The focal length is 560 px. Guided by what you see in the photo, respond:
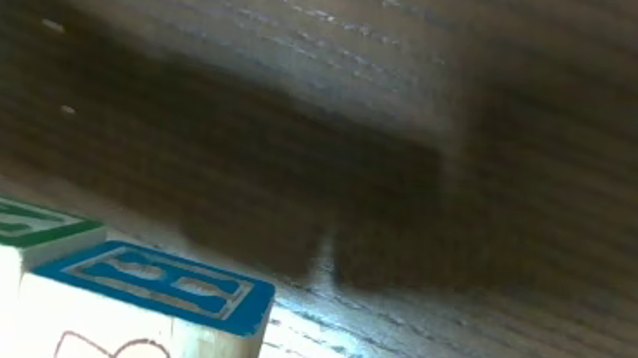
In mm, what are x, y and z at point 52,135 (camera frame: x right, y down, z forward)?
(-58, -9, 118)

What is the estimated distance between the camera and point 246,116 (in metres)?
0.11

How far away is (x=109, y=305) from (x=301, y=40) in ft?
0.20

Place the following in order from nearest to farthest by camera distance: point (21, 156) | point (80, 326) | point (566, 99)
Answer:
point (80, 326), point (566, 99), point (21, 156)

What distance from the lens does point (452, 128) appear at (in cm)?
10.4

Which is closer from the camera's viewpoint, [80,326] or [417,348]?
[80,326]

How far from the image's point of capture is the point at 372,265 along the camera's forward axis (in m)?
0.11

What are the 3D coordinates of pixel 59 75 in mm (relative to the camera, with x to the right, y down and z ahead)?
(-55, -22, 116)

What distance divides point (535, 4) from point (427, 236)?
0.146 ft

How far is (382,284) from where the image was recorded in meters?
0.11

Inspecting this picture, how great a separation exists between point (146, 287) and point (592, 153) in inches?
3.08

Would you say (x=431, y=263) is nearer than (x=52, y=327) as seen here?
No

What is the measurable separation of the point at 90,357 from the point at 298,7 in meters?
0.07

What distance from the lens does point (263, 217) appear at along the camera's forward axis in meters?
0.11

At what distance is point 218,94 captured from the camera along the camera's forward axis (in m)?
0.11

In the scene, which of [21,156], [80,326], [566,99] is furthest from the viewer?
[21,156]

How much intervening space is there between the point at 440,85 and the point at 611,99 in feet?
0.09

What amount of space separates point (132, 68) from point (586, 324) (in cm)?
10.1

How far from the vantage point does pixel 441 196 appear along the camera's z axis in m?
0.11

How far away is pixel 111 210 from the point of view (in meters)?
0.12

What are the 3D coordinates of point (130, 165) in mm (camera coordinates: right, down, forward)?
(-40, -3, 116)

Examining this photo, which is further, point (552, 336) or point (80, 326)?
point (552, 336)

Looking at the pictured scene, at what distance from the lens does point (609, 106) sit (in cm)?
9.9
